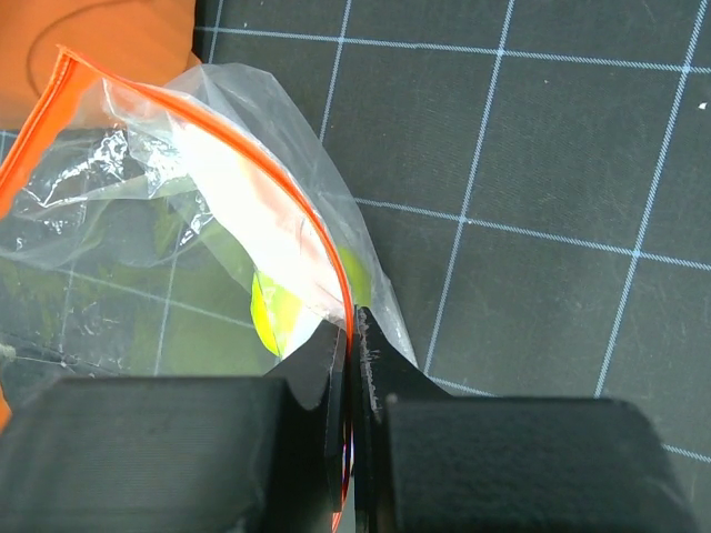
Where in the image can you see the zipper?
(332,261)

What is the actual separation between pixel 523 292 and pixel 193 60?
0.29 metres

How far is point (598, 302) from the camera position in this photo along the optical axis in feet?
0.87

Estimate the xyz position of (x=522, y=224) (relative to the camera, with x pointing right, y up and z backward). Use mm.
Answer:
(105, 26, -275)

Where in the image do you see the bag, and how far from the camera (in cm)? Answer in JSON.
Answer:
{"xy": [167, 239], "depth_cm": 34.3}

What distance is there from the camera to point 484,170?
0.920 ft

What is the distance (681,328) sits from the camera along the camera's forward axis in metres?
0.25

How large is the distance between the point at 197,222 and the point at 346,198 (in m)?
0.12

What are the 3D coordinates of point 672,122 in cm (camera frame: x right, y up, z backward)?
(18.4, 8.3, -25.1)

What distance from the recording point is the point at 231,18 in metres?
0.33

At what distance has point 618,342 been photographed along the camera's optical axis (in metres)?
0.26

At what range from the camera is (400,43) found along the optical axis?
293 mm

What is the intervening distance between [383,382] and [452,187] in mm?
222

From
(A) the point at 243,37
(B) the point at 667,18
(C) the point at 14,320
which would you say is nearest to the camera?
(B) the point at 667,18

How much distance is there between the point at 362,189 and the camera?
303 mm

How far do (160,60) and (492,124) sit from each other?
8.84 inches

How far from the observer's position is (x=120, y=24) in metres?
0.25

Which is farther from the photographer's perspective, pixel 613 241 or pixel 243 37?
pixel 243 37

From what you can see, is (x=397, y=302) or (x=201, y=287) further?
(x=201, y=287)
